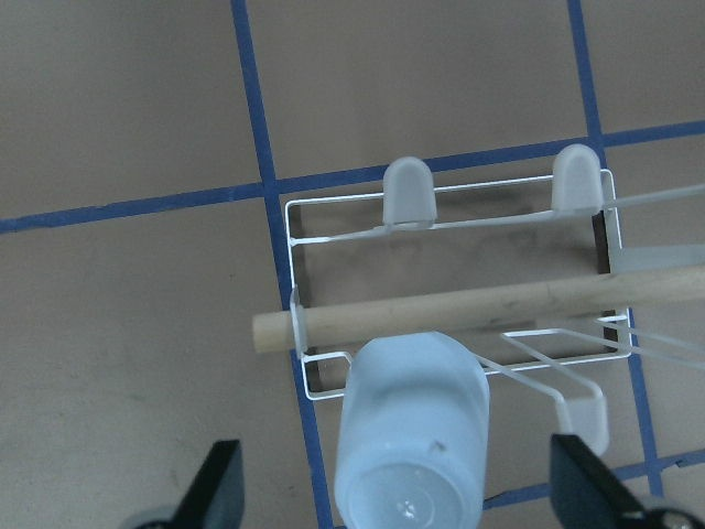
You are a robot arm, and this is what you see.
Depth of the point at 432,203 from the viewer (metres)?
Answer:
0.195 metres.
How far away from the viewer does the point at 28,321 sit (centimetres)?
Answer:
33.1 centimetres.
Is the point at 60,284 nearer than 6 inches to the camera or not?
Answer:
No.
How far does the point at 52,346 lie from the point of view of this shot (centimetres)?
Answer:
33.3 centimetres.
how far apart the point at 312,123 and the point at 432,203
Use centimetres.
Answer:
18.1 centimetres.
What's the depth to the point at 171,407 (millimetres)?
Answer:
339 millimetres.
